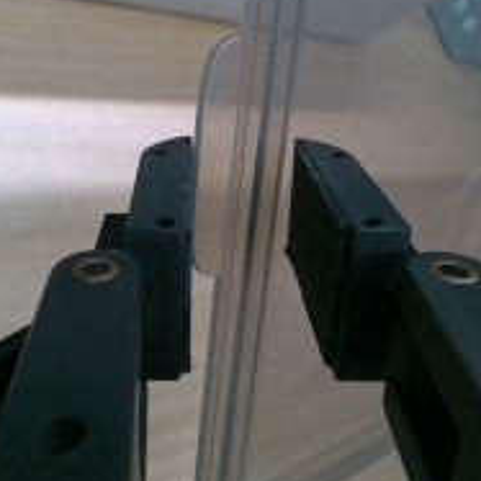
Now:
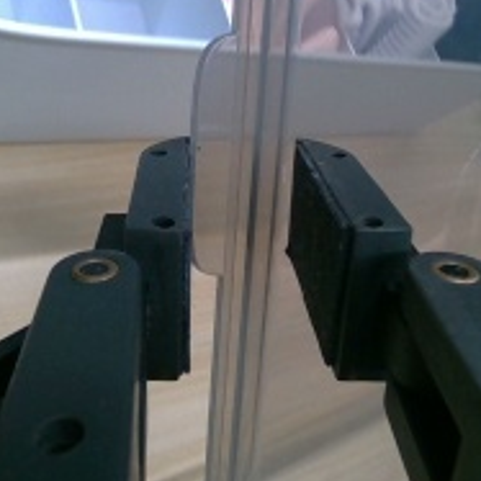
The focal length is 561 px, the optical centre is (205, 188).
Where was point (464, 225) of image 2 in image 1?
[406, 72]
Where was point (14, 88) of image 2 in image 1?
out of view
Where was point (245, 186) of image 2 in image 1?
moved
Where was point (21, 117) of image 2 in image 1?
out of view
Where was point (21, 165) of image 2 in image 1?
out of view
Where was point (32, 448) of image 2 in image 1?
on the gripper
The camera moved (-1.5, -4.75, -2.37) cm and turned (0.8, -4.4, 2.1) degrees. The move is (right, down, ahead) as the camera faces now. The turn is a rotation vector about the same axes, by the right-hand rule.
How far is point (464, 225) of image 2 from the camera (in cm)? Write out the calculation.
In image 1: (406, 72)
Lens distortion: small
With the camera's turn undone = (406, 72) rotated by (-0.8, 4.4, -2.1) degrees = (451, 68)
Shift in y = 68 - 225 = -157 px
Pixels from centre = 68 - 188 = -120 px
Depth = (focal length · move down - pixels from centre · move ahead) / shift = (561 · (-4.75) - (-120) · (-2.37)) / (-157) = (-2664.75 - 284.4) / (-157) = -2949.15 / (-157) = 18.8 cm
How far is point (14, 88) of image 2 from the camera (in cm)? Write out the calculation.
In image 1: out of view, so can't triangulate
Estimated depth ≈ 16.7 cm
